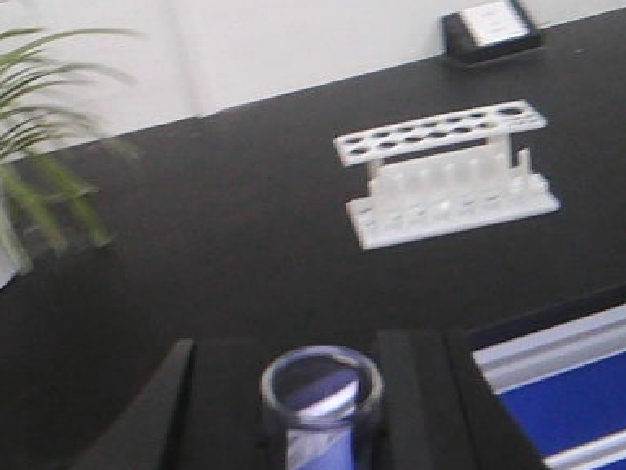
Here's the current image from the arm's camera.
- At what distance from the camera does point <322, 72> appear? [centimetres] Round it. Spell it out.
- One hundred thirty-six centimetres.
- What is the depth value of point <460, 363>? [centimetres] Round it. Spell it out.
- Eleven centimetres.
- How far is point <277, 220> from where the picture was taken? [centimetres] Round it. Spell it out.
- Ninety-six centimetres.
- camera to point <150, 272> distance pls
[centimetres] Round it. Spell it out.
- Ninety centimetres.
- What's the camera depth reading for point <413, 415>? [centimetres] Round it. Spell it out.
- Ten centimetres.
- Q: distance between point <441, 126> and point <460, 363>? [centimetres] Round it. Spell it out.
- Eighty centimetres.
